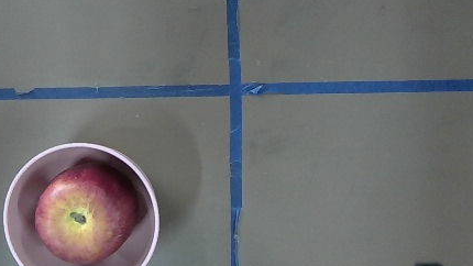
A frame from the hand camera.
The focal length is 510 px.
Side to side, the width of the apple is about 2.7 inches.
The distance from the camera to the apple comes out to 14.7 inches.
